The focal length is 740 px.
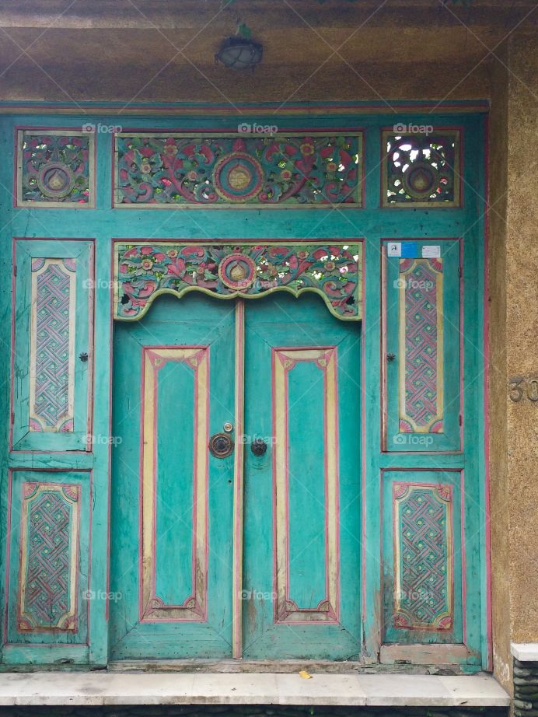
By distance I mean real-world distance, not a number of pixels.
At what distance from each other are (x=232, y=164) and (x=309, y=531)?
85.9 inches

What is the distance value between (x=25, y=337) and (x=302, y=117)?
206 cm

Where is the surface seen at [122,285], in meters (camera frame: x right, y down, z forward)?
(-0.84, -0.42, 4.27)

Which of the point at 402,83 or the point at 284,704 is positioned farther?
the point at 402,83

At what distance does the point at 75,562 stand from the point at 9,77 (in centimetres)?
281

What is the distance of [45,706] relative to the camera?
3.70m

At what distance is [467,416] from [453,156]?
1.51 metres

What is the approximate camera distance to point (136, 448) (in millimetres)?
4283

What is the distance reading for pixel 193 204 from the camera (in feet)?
14.2

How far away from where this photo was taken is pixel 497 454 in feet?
13.3

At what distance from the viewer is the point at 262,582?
422cm

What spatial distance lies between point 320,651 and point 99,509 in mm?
1498

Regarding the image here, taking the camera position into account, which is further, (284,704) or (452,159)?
(452,159)

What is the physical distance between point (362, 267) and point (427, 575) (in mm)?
1798

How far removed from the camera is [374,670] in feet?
13.5

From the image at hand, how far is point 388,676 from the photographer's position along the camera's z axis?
4.04 m

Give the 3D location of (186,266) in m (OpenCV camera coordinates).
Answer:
(-0.48, -0.53, 4.30)

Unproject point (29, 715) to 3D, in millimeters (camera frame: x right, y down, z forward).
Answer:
(-1237, 1839, 3709)

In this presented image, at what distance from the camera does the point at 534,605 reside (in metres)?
3.80

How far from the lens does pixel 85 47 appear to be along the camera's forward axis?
13.5 ft
